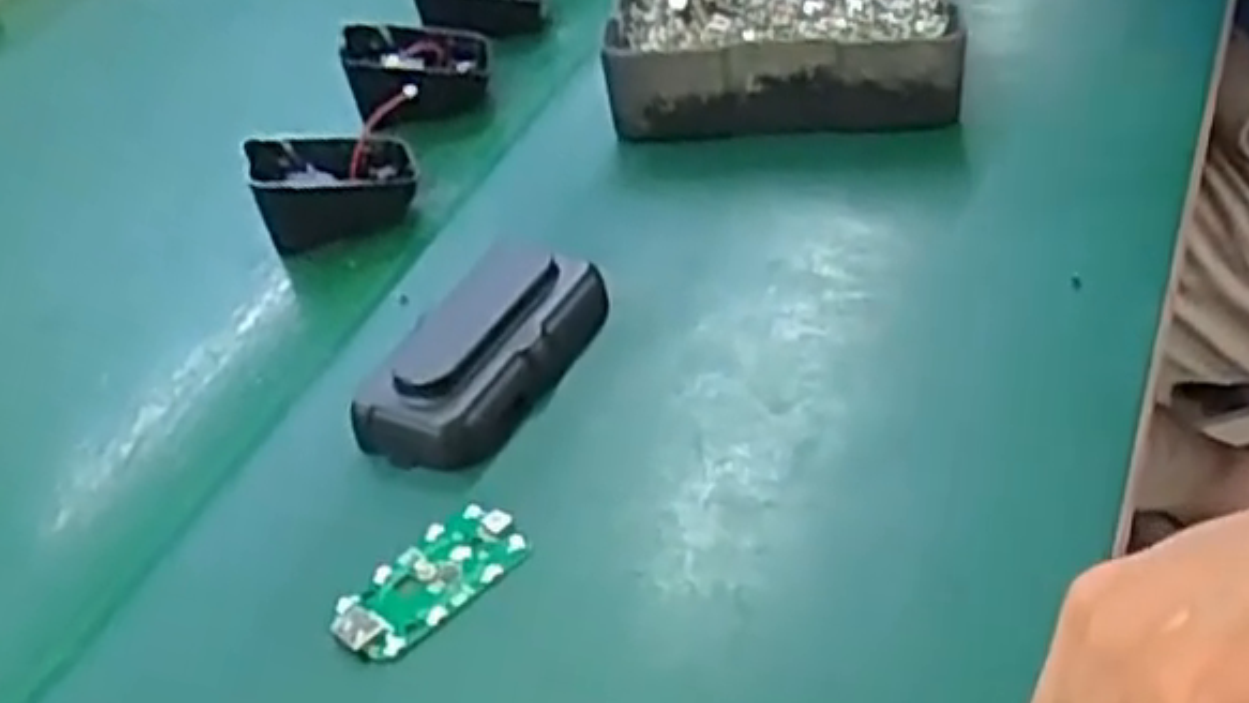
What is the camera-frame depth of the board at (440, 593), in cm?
42.5
